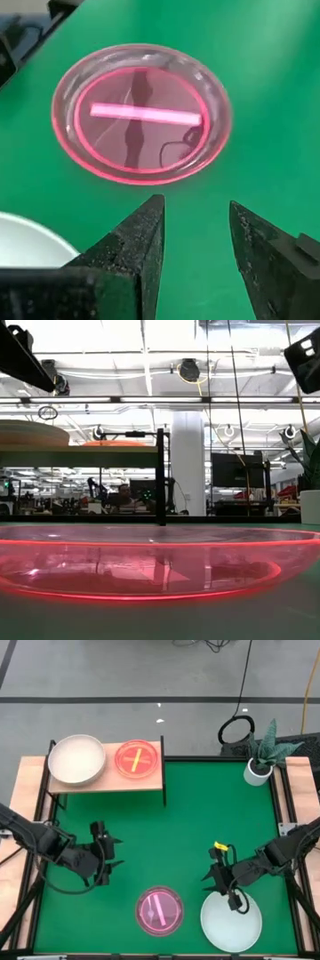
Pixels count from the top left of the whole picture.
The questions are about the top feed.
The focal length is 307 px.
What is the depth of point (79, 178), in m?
0.240
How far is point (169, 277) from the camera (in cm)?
20.6
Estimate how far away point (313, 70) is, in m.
0.342
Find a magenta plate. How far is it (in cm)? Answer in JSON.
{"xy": [141, 113], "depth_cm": 28.0}
